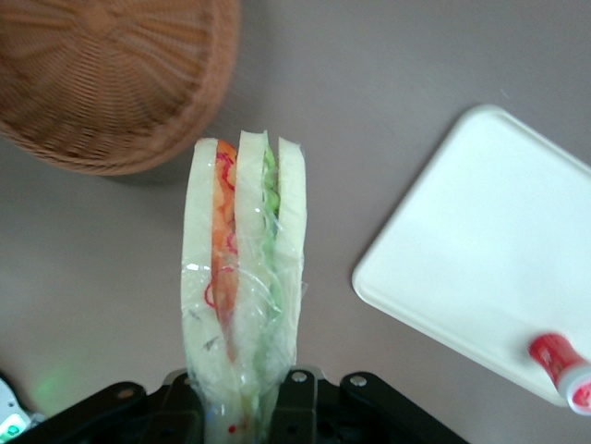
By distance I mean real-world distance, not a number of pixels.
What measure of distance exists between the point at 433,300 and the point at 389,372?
128 millimetres

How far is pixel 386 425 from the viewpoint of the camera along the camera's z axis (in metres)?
0.093

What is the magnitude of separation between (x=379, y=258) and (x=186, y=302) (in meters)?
0.358

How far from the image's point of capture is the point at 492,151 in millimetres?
396

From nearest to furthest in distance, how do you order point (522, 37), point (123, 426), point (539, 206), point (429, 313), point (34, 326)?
point (123, 426)
point (522, 37)
point (539, 206)
point (429, 313)
point (34, 326)

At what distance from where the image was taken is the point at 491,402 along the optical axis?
0.516 meters

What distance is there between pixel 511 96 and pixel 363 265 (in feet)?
0.806

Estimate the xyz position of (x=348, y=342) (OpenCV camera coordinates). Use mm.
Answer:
(69, 160, 493)

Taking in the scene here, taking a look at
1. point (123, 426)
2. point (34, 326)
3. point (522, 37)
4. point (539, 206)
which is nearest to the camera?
point (123, 426)

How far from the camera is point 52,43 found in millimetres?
368

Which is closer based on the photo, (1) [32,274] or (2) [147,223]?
(2) [147,223]

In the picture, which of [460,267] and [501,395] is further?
[501,395]

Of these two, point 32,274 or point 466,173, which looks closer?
point 466,173

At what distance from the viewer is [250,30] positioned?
368mm

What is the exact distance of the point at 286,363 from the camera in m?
0.116

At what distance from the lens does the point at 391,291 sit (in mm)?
461

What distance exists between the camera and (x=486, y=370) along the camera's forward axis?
0.497 m

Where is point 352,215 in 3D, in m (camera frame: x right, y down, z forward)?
(0.065, -0.014, 0.431)

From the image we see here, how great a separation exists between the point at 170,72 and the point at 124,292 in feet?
0.958

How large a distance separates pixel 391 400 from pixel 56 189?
474 mm

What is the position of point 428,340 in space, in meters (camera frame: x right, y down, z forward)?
(0.178, 0.155, 0.486)

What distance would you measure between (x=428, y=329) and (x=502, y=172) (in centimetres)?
22.0

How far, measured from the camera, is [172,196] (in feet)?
1.419
